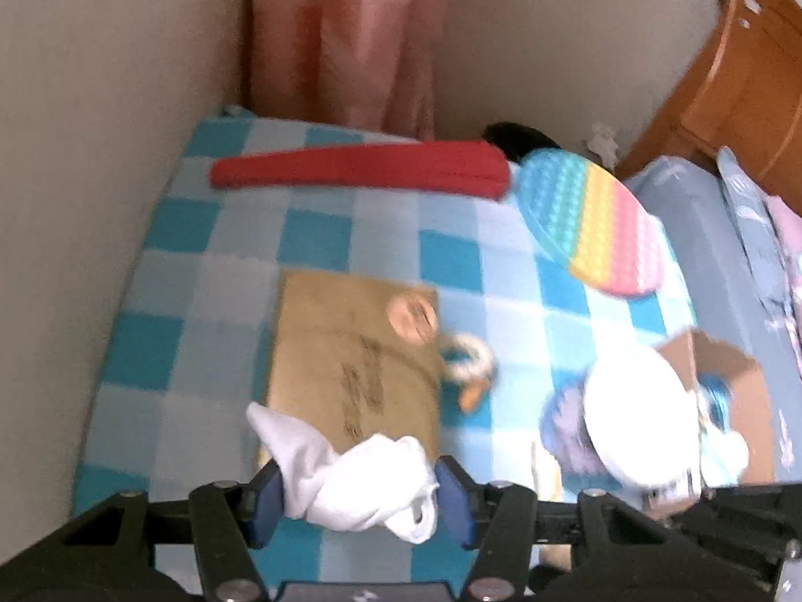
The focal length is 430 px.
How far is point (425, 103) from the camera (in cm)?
62.9
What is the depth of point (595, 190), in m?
0.403
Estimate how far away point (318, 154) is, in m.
0.340
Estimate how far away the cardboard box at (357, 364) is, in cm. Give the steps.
Real size ≈ 8.8 cm
Opposite edges: (272, 356), (441, 372)
Apparent size = √((441 - 272)² + (372 - 356)²) = 170 px
Depth = focal length · real size / apparent size = 430 · 8.8 / 170 = 22.3 cm
